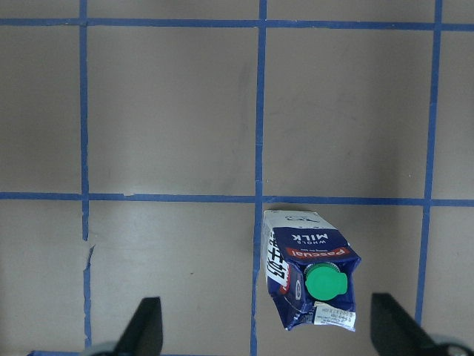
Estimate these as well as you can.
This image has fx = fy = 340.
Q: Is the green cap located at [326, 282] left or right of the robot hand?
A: right
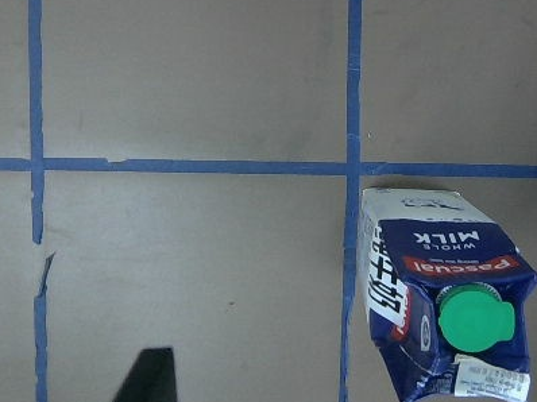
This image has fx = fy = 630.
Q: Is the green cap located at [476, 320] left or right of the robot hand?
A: right
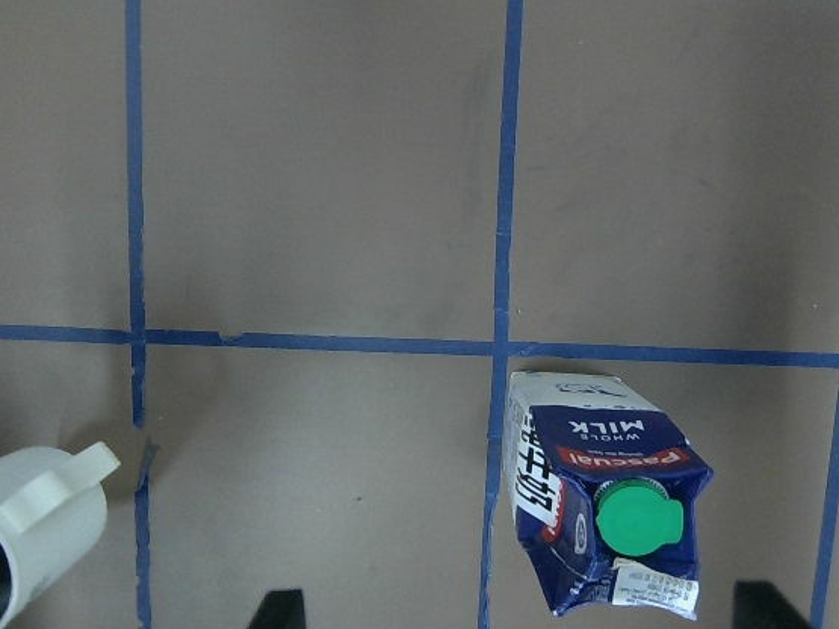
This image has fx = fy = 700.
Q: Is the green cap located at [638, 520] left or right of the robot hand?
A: right
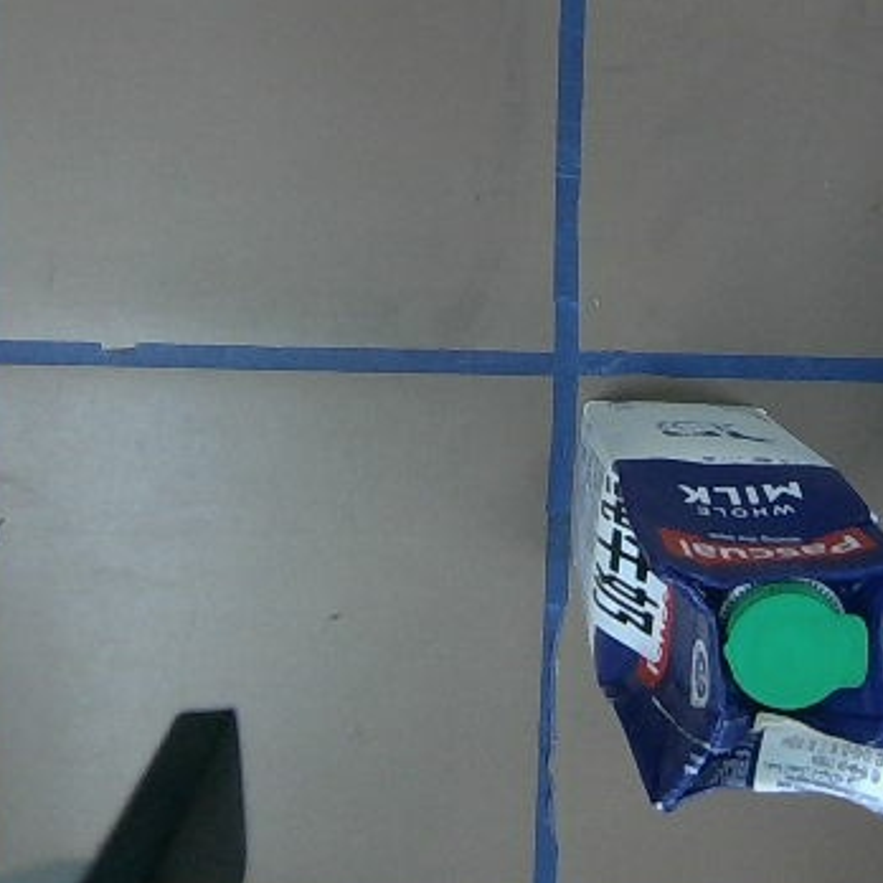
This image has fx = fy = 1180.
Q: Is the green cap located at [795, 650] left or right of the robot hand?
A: right
